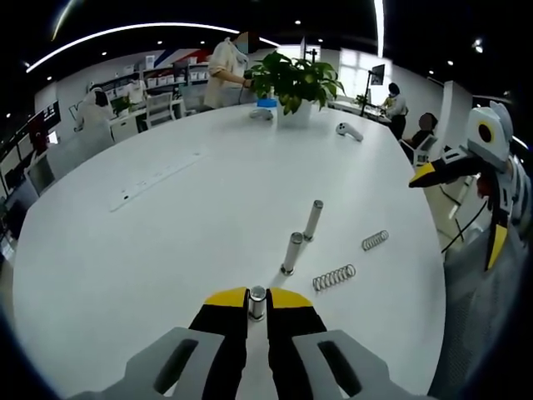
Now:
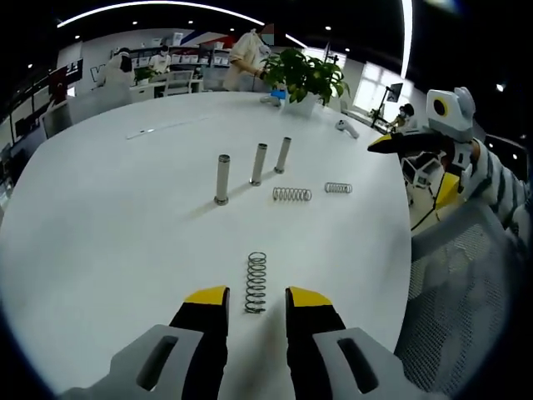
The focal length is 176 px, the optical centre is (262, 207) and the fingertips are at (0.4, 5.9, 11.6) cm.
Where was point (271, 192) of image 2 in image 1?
[311, 283]
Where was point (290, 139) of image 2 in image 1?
[321, 204]
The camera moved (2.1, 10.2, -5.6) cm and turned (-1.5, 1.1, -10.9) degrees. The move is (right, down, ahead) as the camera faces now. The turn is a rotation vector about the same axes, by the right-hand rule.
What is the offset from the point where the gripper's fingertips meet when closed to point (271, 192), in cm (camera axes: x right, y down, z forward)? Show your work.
Match in image 1: (311, 283)
Lens distortion: small
Corrected for the turn = (311, 283) rotated by (1.5, -1.1, 10.9) degrees = (292, 285)
Shift in y = 285 − 192 = 93 px
Pixels from centre = 285 − 207 = 78 px
Depth = (focal length × move down − pixels from centre × move ahead) ÷ shift = (176 × 10.2 − 78 × (-5.6)) ÷ 93 = (1795.2 − (-436.8)) ÷ 93 = 2232 ÷ 93 = 24.0 cm
Right of the camera = (x − centre x) × depth ÷ focal length = (271 − 262) × 24.0 ÷ 176 = 1.2 cm
Down from the camera = (y − centre y) × depth ÷ focal length = (192 − 207) × 24.0 ÷ 176 = -2.0 cm
Offset = (right, down, depth) − fingertips = (1.2, -2.0, 24.0) − (0.4, 5.9, 11.6) = (0.8, -7.9, 12.4) cm
Between the fingers? no
